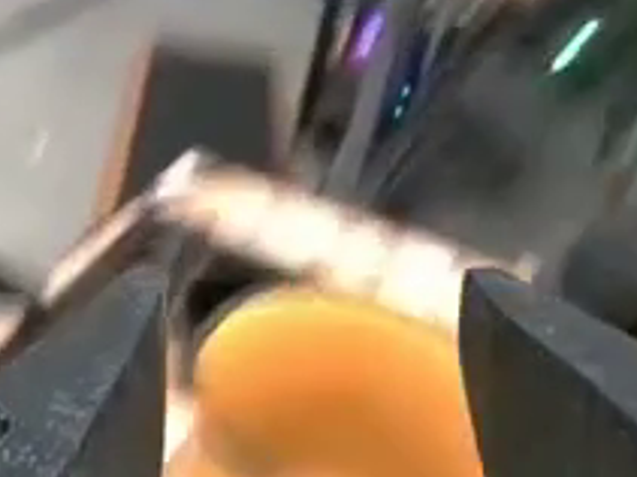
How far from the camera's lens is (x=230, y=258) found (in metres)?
0.782

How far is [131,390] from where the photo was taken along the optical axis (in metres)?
0.081

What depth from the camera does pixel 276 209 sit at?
0.844 meters

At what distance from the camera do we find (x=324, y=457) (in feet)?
1.081

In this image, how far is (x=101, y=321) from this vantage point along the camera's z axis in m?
0.090

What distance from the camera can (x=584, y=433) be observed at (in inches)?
3.16

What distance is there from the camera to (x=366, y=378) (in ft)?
1.147

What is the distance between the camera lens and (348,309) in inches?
13.51
